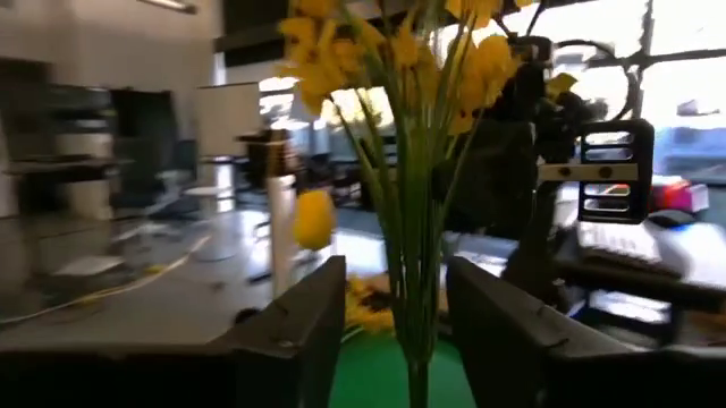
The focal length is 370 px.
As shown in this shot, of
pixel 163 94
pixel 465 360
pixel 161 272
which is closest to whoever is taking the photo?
pixel 465 360

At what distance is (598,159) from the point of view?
0.659 ft

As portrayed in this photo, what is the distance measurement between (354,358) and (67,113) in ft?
9.792

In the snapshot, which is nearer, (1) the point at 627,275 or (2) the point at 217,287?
(1) the point at 627,275

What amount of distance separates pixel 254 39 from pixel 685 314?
455.6 cm

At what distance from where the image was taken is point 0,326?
2328 millimetres

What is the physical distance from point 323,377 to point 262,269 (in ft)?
11.435

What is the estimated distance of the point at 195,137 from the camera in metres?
4.506

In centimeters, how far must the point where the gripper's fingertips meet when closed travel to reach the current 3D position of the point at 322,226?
18.0

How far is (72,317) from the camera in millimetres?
2465

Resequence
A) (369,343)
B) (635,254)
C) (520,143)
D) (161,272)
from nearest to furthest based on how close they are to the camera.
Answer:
(520,143)
(369,343)
(635,254)
(161,272)

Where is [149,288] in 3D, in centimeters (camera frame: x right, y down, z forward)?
(-174.5, 65.1, 292.4)

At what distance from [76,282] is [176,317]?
1.145m

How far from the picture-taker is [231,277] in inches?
125.12

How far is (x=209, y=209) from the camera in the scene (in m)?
4.455

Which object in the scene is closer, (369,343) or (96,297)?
(369,343)

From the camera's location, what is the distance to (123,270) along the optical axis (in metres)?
3.225

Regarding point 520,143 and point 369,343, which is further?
point 369,343

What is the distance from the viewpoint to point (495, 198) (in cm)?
19.1

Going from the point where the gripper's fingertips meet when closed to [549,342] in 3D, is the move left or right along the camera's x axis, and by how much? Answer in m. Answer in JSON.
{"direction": "right", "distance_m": 0.020}

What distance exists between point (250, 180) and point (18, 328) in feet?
5.618

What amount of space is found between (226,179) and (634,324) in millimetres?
4441

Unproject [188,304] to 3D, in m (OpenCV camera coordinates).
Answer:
(-1.312, 0.716, 2.696)

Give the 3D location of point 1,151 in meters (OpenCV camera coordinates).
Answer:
(-2.500, -0.385, 2.494)

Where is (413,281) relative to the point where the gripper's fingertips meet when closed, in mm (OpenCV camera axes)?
(7, 8, 25)

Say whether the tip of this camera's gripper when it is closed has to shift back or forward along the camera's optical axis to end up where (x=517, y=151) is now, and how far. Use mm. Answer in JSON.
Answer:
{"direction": "forward", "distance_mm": 88}

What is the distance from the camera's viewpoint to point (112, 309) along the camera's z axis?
2.581 m
